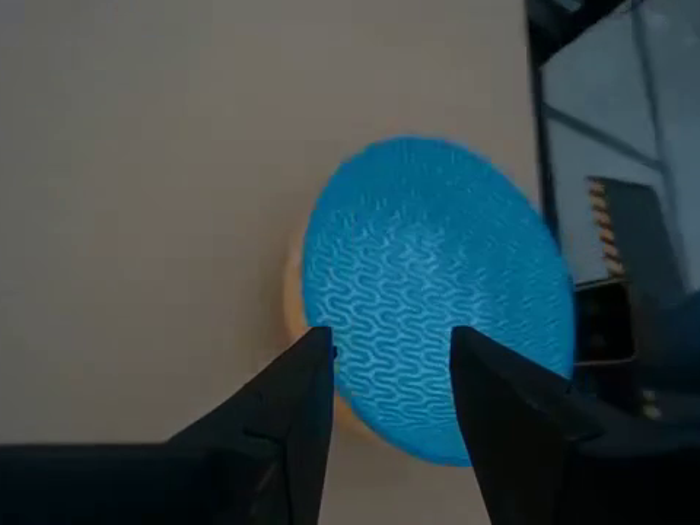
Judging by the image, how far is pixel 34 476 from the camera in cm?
3.5

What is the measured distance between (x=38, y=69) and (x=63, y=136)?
0.100ft

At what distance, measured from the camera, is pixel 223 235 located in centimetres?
20.8

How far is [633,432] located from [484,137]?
0.935ft

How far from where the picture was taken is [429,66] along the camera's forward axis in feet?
1.026

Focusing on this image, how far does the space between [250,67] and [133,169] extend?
0.278 feet

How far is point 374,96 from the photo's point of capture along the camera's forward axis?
0.915 ft

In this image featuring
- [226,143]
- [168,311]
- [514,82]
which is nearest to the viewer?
[168,311]

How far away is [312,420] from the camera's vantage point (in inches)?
3.09

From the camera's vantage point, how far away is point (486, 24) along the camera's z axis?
0.360m

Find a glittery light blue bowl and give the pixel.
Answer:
(435, 298)

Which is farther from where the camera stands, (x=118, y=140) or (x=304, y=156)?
(x=304, y=156)

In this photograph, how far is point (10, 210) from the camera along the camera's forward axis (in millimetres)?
171

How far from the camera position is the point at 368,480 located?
8.06 inches

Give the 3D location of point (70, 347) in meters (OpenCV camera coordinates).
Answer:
(-0.099, 0.030, 0.167)

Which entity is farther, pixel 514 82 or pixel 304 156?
pixel 514 82

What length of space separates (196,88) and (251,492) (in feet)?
0.703

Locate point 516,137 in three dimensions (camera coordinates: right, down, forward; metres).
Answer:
(0.120, -0.089, 0.337)
